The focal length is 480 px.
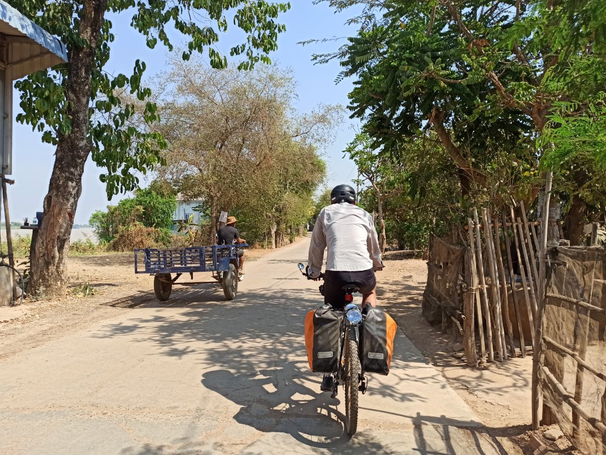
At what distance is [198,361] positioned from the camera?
224 inches

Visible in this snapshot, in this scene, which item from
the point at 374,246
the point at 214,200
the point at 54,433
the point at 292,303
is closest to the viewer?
the point at 54,433

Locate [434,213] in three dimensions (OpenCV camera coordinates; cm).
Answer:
(336, -37, 1243)

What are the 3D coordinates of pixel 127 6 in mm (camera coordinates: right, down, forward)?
(-4293, -5386, 11787)

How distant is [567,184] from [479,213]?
2353mm

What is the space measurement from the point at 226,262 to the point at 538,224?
605cm

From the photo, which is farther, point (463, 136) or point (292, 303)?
point (292, 303)

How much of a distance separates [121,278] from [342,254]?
11.9 metres

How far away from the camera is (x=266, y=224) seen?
30143mm

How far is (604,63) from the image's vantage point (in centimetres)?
326

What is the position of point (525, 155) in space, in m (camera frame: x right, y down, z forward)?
(3.45, -1.11, 7.52)

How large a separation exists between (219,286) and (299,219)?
26938 mm

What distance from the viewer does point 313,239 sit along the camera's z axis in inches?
182

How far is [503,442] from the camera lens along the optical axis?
3.66 metres

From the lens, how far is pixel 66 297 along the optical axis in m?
10.3

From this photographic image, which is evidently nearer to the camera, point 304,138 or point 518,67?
point 518,67

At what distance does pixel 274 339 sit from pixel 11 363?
3.23 m

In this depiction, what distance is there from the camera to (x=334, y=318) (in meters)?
3.91

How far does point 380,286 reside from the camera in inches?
508

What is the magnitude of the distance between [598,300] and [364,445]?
1.88 metres

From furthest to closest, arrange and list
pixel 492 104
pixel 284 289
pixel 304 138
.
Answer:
pixel 304 138
pixel 284 289
pixel 492 104

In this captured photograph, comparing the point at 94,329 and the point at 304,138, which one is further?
the point at 304,138

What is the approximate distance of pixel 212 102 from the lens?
64.8 feet
